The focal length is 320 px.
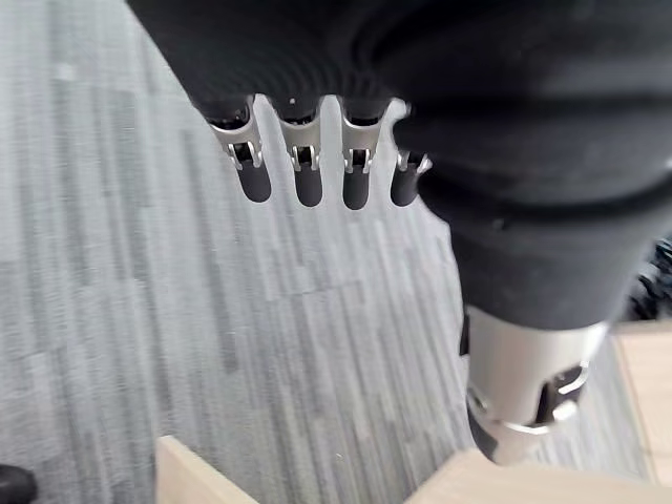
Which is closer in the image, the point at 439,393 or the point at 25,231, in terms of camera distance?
the point at 25,231

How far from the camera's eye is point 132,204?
59.9cm

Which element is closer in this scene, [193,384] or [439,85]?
[439,85]

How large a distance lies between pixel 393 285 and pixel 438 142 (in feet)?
3.29

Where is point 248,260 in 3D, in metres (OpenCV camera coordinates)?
(-0.221, 0.001, 0.726)

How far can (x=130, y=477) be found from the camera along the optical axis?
50.2cm

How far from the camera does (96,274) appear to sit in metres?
0.54

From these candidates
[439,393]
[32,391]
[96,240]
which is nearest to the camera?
[32,391]

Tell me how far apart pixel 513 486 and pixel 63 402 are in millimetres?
898

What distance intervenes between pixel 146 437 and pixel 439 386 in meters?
0.85

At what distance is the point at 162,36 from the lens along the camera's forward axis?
0.06 metres

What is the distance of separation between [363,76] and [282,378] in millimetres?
727

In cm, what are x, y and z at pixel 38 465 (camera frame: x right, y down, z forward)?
(-43.4, 29.0, 44.0)

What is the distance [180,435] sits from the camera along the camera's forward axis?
1.832ft

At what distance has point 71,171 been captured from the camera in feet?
1.80

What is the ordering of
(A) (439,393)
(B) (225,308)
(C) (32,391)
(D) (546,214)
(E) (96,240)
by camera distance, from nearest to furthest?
1. (D) (546,214)
2. (C) (32,391)
3. (E) (96,240)
4. (B) (225,308)
5. (A) (439,393)

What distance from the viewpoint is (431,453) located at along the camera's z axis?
0.96 m

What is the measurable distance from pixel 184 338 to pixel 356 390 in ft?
1.48

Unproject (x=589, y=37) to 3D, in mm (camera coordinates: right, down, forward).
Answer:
(27, -25, 35)

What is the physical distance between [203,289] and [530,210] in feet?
2.23

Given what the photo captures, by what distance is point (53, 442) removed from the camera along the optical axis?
1.499ft

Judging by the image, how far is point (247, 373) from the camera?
662 millimetres
